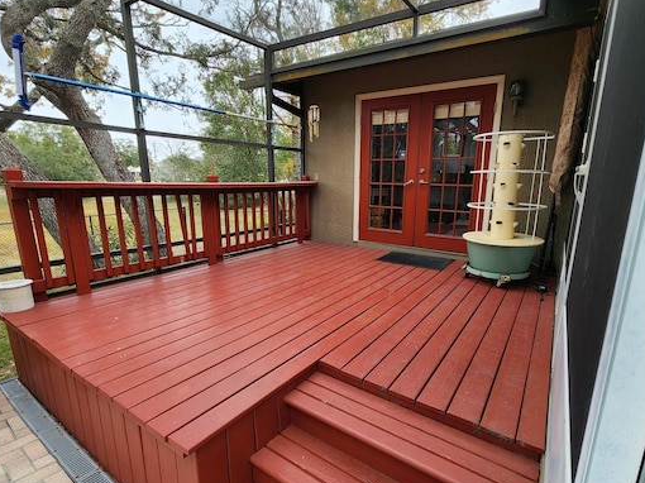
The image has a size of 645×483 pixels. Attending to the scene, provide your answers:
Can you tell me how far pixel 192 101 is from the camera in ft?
26.9

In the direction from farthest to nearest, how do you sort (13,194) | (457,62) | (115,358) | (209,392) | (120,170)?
(120,170), (457,62), (13,194), (115,358), (209,392)

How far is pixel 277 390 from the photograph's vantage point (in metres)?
1.53

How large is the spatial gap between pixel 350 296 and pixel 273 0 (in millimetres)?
4313

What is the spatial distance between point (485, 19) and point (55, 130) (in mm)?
8950

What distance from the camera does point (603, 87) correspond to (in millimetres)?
1320

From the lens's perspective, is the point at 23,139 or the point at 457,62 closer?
the point at 457,62

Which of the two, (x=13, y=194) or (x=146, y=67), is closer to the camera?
(x=13, y=194)

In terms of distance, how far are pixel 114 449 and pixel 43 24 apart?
746cm

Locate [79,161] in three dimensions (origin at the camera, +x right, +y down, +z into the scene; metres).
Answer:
(-5.58, -1.82, 8.32)

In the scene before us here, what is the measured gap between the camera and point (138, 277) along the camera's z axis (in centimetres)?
332

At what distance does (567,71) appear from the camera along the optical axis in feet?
10.2

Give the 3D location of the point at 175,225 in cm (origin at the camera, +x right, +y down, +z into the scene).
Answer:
(-439, -44, 1052)

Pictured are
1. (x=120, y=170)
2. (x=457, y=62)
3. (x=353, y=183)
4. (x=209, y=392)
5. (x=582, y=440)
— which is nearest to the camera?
(x=582, y=440)

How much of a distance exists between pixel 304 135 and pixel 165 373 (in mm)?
4324

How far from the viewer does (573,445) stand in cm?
66

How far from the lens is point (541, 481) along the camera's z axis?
1020mm

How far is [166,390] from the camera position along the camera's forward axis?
5.12ft

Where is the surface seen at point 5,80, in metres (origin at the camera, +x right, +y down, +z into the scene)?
(-5.64, -2.87, 6.65)

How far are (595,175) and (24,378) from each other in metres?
3.62

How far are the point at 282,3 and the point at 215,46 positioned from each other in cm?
362

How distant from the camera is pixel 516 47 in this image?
3.33 metres
